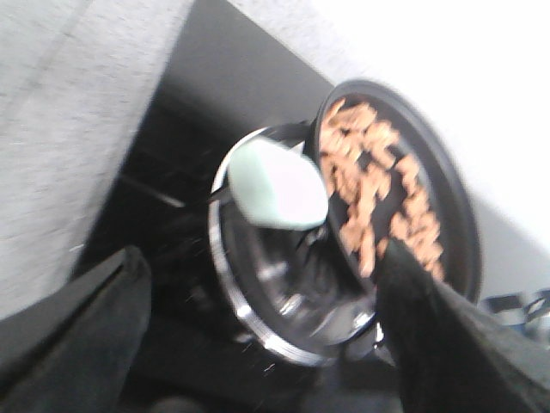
1. Looking at this photo, what's the depth of the spot at <82, 100>? I need it in centimeters.
25.0 cm.
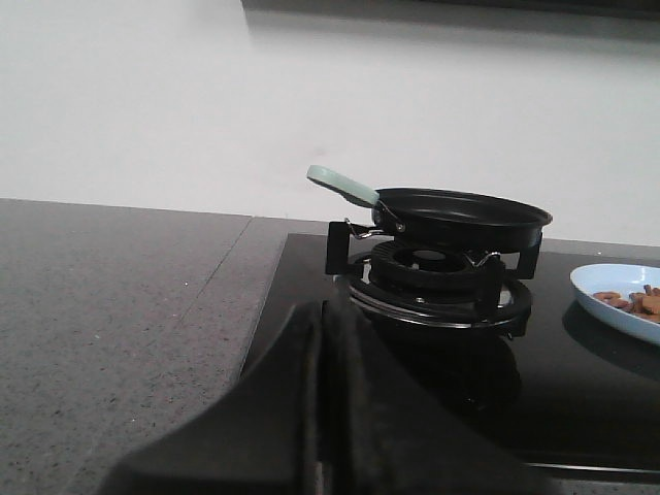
2. Looking at this photo, what's the depth of the spot at <372, 267>? I need it in centimeters.
46.9 cm.
